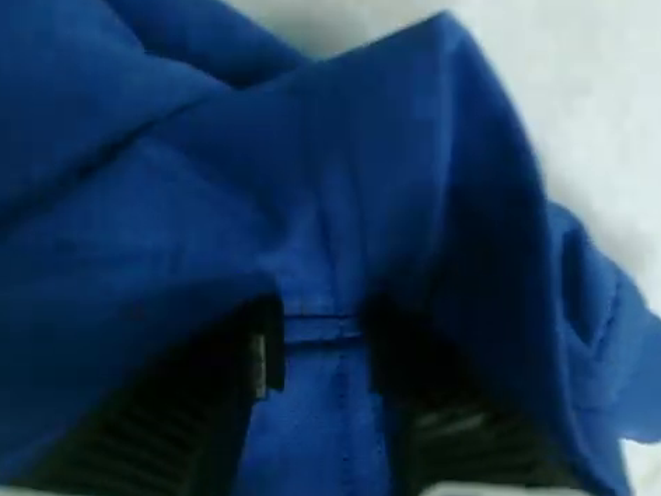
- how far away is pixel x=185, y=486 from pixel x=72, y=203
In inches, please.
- around 2.5 inches
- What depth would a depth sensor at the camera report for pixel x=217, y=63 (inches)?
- around 4.5 inches
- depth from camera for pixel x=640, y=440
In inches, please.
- around 4.7 inches
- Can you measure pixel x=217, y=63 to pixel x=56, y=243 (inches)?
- around 1.9 inches
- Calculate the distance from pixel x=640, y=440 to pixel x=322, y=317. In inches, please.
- around 2.5 inches
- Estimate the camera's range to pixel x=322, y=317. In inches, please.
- around 5.1 inches
